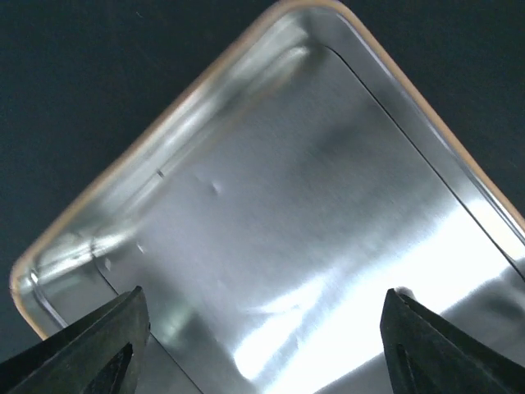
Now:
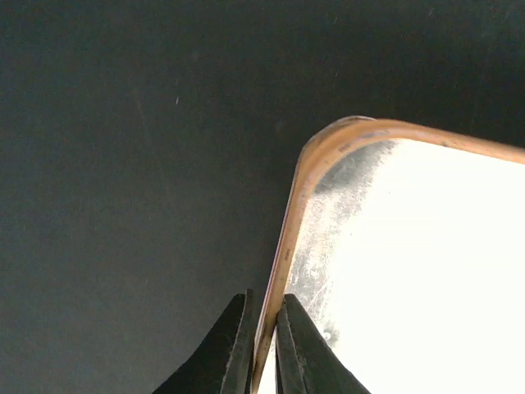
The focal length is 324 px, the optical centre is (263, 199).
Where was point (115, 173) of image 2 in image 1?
[92, 70]
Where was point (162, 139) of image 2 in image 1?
[130, 45]
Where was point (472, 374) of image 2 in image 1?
[351, 251]
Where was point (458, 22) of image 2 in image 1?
out of view
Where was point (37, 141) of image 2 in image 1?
[37, 42]
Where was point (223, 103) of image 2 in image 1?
[175, 19]
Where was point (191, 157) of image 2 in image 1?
[149, 58]
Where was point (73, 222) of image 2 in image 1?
[55, 109]
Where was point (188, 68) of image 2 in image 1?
out of view
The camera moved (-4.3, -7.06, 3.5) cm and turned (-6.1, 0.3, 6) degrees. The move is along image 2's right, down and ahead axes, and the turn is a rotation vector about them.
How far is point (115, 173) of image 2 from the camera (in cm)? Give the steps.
Match in image 1: (92, 70)
Lens distortion: small
Corrected for the turn = (92, 70) rotated by (6.1, -0.3, -6) degrees = (67, 48)
Parallax in y = 48 - 173 = -125 px
Pixels from centre = 48 - 199 = -151 px
Depth = (focal length · move down - pixels from centre · move ahead) / parallax = (324 · (-7.06) - (-151) · 3.5) / (-125) = (-2287.44 - (-528.5)) / (-125) = -1758.94 / (-125) = 14.1 cm
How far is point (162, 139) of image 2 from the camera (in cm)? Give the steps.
Match in image 1: (130, 45)
Lens distortion: small
Corrected for the turn = (130, 45) rotated by (6.1, -0.3, -6) degrees = (102, 16)
Parallax in y = 16 - 139 = -123 px
Pixels from centre = 16 - 199 = -183 px
Depth = (focal length · move down - pixels from centre · move ahead) / parallax = (324 · (-7.06) - (-183) · 3.5) / (-123) = (-2287.44 - (-640.5)) / (-123) = -1646.94 / (-123) = 13.4 cm
